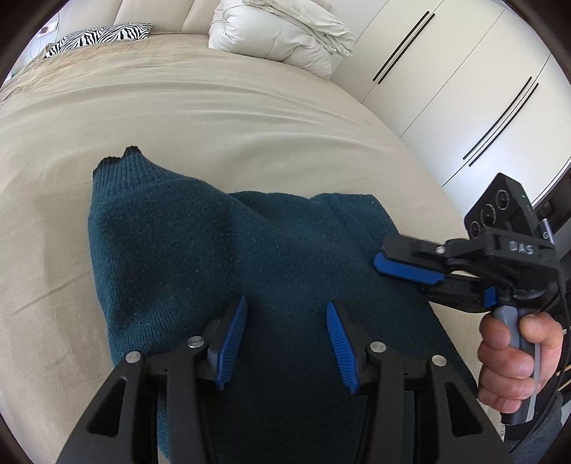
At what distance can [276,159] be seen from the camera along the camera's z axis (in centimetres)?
23.3

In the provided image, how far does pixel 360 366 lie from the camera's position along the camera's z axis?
72 millimetres

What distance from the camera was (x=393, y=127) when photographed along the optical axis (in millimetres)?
1397

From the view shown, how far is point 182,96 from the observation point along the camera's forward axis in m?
0.24

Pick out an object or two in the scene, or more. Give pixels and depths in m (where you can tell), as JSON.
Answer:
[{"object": "dark teal knitted sweater", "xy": [221, 257]}, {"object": "zebra-print pillow", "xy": [104, 36]}, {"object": "bunched white duvet", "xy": [281, 32]}, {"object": "beige bed sheet", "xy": [213, 118], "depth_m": 0.235}]

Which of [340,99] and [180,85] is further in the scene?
[340,99]

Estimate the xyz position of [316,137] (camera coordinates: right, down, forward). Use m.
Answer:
(0.049, -0.175, 0.317)

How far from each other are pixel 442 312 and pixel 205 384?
27.7 centimetres

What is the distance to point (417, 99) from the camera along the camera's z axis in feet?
3.76

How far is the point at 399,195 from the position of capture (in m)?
0.35

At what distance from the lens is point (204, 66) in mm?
371

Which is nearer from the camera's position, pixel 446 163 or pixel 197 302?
pixel 197 302

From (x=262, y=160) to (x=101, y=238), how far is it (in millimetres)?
175

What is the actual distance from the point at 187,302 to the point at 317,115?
44.3 centimetres

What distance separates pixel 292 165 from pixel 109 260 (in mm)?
207

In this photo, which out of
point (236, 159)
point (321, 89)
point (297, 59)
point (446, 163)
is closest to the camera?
point (236, 159)

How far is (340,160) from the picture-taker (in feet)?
1.00

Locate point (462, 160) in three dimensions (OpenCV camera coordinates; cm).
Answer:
(120.1, -59.0, 103.6)
